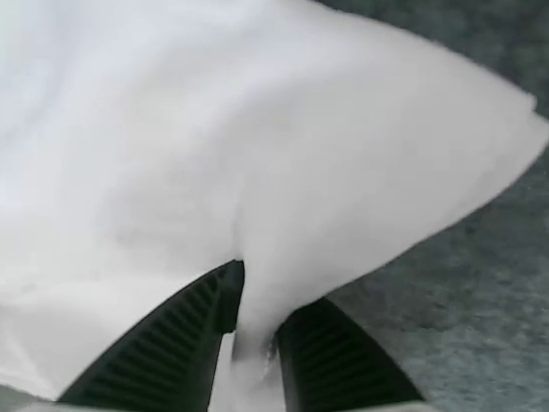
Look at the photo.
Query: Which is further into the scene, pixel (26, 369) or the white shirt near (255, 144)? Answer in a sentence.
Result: Of pixel (26, 369) and the white shirt near (255, 144), the one with the larger depth is pixel (26, 369).
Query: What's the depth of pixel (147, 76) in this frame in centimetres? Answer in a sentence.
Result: The distance between the camera and pixel (147, 76) comes out to 10.9 cm.
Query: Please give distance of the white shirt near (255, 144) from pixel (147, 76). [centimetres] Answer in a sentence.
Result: The distance from the white shirt near (255, 144) to pixel (147, 76) is 3.1 cm.
